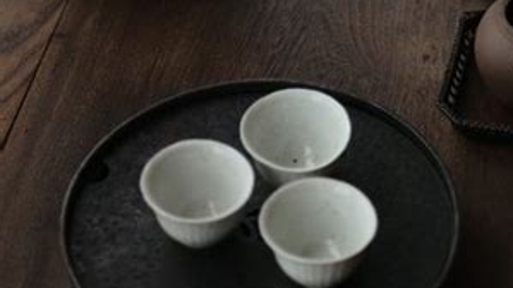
<question>More than 2 ft between the camera and the round black tray located at (241, 280)?</question>
<answer>Yes.</answer>
<question>Report the depth value at the black metal trivet located at (503, 122). In feet, please.</question>
<answer>5.2 ft.</answer>
<question>Please report the distance between the lens and pixel (175, 60). In feet, please.</question>
<answer>5.4 ft.</answer>
<question>What distance separates pixel (385, 138) from the camera in feet?</question>
<answer>5.1 ft.</answer>
<question>Measure the straight-line distance from the round black tray located at (241, 280) to the black metal trivet located at (503, 122). In feet, please.</question>
<answer>0.8 ft.</answer>
<question>Depth estimate for pixel (505, 21), please. In feet, please.</question>
<answer>5.2 ft.</answer>
